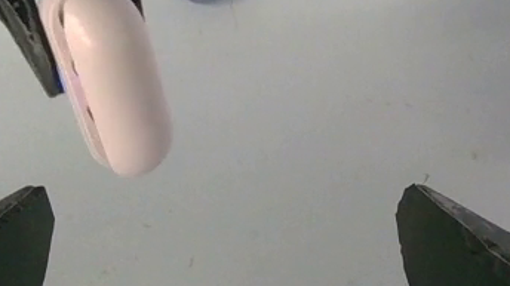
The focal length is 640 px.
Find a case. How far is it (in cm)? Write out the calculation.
Location: (113, 71)
Endpoints: (65, 85), (153, 56)
Size in the image = sqrt((153 - 65)^2 + (85 - 56)^2) = 93 px
Actual size: about 2.8 cm
Depth = focal length * actual size / size in the image = 640 * 2.8 / 93 = 19.3 cm
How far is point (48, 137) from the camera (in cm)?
43.3
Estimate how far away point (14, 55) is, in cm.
44.5
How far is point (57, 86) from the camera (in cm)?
20.7
